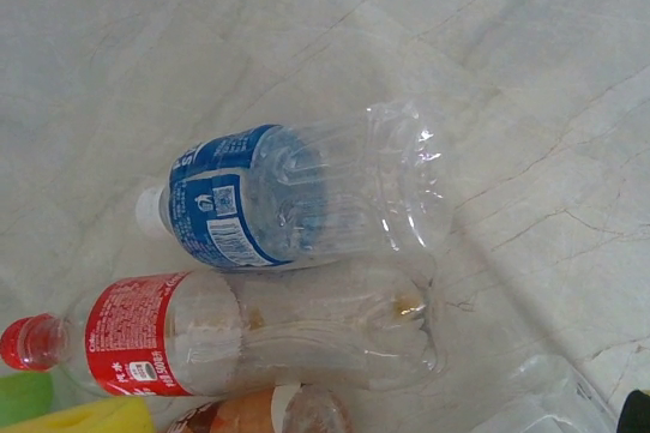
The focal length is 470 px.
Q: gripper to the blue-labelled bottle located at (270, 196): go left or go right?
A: left
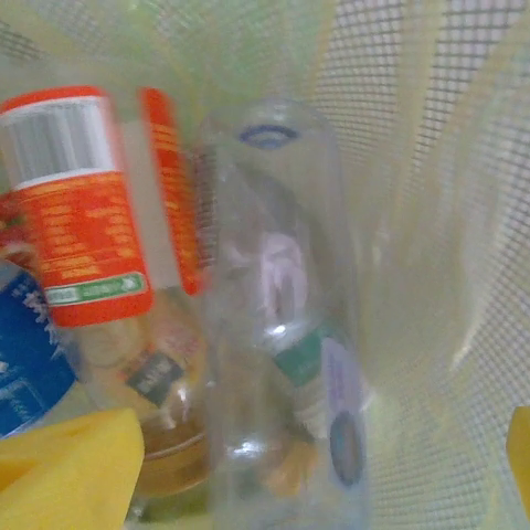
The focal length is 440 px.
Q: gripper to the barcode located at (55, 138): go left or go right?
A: left
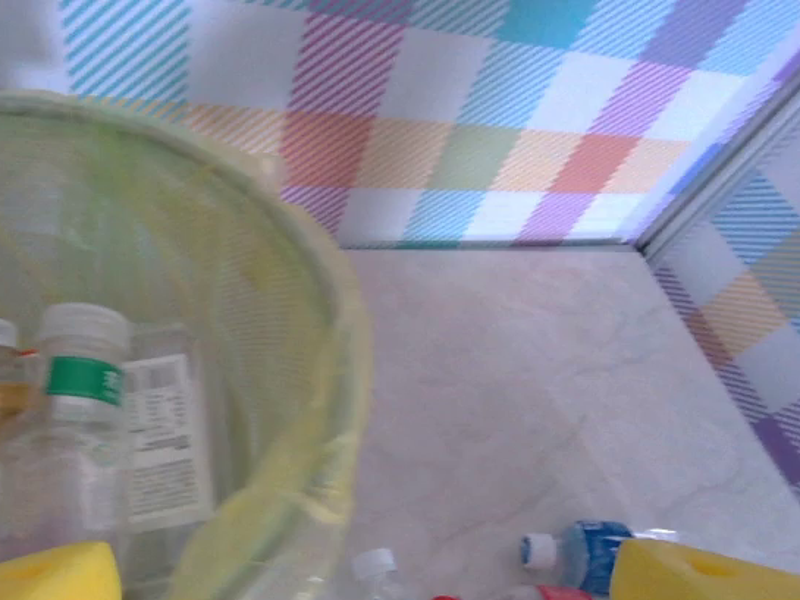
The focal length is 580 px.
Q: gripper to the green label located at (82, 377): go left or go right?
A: left
